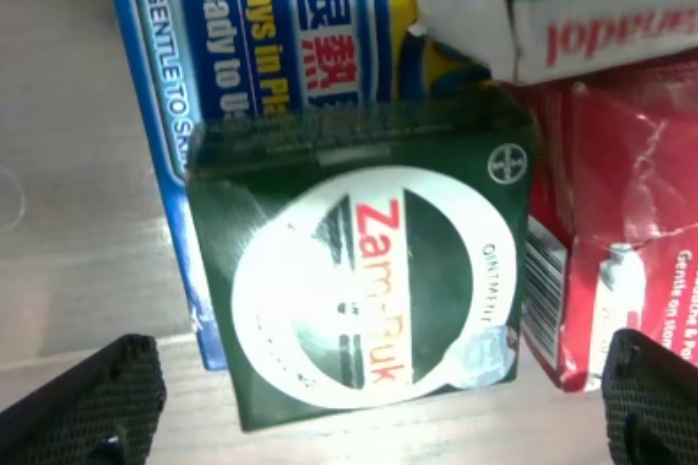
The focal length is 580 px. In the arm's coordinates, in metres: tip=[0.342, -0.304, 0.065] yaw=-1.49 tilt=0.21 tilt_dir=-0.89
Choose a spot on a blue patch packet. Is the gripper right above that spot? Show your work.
Blue patch packet: at (267, 15)
Where the gripper would land: (351, 311)
Gap right in the picture ≈ -0.014 m
Gap up in the picture ≈ 0.053 m
Picture right, in the arm's axes = (cos(yaw), sin(yaw)) = (cos(-1.49), sin(-1.49)) = (0.081, -0.997)
Picture up, in the arm's axes = (-sin(yaw), cos(yaw)) = (0.997, 0.081)
Move = gap right * picture right + gap up * picture up = -0.014 * (0.081, -0.997) + 0.053 * (0.997, 0.081) = (0.052, 0.018) m
Target = tip + move = (0.342, -0.304) + (0.052, 0.018) = (0.394, -0.286) m
Distance to move = sqrt(0.052^2 + 0.018^2) = 0.055 m
Lined up (within 0.02 m)? 0.055 >= 0.02, so no
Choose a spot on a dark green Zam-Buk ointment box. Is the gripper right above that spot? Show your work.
Dark green Zam-Buk ointment box: at (361, 202)
Where the gripper would land: (351, 311)
Gap right in the picture ≈ 0.001 m
Gap up in the picture ≈ 0.023 m
Picture right, in the arm's axes = (cos(yaw), sin(yaw)) = (cos(-1.49), sin(-1.49)) = (0.081, -0.997)
Picture up, in the arm's axes = (-sin(yaw), cos(yaw)) = (0.997, 0.081)
Move = gap right * picture right + gap up * picture up = 0.001 * (0.081, -0.997) + 0.023 * (0.997, 0.081) = (0.023, 0.001) m
Target = tip + move = (0.342, -0.304) + (0.023, 0.001) = (0.365, -0.303) m
Distance to move = sqrt(0.023^2 + 0.001^2) = 0.023 m
Lined up (within 0.02 m)? 0.023 >= 0.02, so no
